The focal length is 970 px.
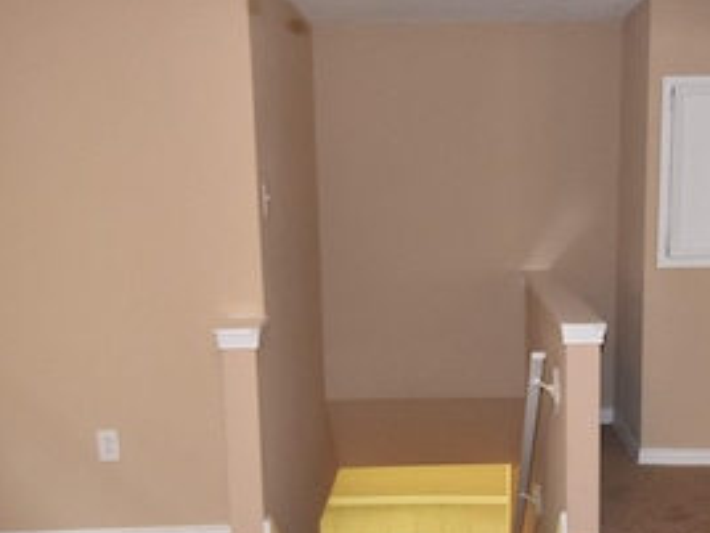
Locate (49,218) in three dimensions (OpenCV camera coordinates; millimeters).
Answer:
(-1147, -171, 3826)

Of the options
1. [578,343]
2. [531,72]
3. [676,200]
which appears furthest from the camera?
[531,72]

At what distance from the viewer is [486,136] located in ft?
18.1

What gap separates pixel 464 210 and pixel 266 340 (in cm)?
202

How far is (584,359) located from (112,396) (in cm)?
184

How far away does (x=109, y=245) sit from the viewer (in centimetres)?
383

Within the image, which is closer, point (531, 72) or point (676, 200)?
point (676, 200)

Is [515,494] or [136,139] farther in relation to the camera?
[515,494]

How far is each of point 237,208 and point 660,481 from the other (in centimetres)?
233

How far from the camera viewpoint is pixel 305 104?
17.3 ft

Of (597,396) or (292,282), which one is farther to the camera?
(292,282)

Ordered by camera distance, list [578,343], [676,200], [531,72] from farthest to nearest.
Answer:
[531,72], [676,200], [578,343]

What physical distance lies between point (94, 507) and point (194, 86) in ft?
5.60

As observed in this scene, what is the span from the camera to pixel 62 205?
150 inches

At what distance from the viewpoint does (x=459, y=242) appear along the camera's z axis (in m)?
5.58

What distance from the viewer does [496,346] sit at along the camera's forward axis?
222 inches

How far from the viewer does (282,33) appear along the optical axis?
15.1ft

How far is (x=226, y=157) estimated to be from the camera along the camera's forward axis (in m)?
3.79

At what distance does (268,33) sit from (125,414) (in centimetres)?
169

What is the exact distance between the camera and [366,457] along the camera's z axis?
231 inches

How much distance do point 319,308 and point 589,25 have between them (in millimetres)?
2170

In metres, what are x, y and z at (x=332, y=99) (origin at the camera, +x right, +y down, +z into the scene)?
(-0.11, -0.92, 5.57)

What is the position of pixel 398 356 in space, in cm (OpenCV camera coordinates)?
(26, 53, 570)
